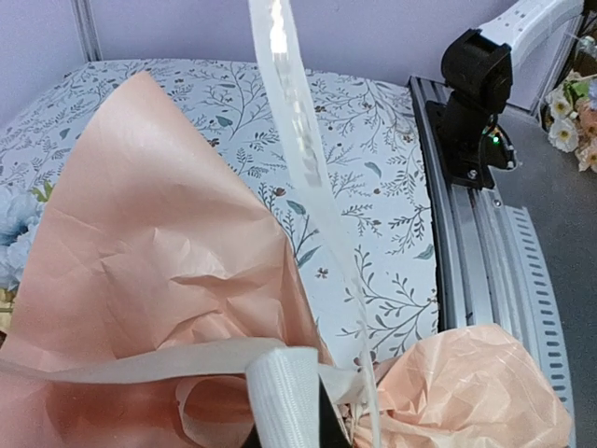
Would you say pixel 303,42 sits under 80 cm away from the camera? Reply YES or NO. YES
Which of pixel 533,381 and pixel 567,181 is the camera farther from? Pixel 567,181
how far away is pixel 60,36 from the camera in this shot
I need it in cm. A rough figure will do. 48 cm
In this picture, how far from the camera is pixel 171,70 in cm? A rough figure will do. 51 cm
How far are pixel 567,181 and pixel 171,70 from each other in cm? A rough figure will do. 71 cm
